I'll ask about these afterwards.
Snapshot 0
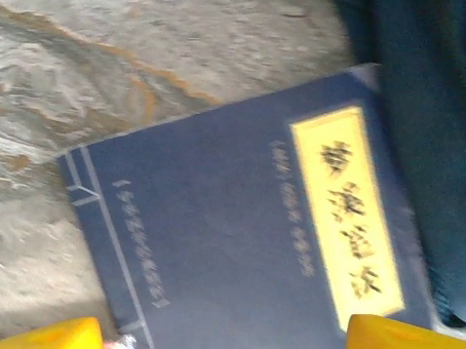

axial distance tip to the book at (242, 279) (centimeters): 5.3
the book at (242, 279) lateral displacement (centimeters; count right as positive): 1.0
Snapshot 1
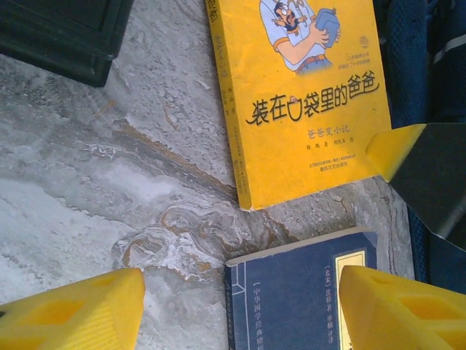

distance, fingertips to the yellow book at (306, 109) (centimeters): 13.1
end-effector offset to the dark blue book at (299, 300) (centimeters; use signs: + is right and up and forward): 4.2, -8.5, 6.5
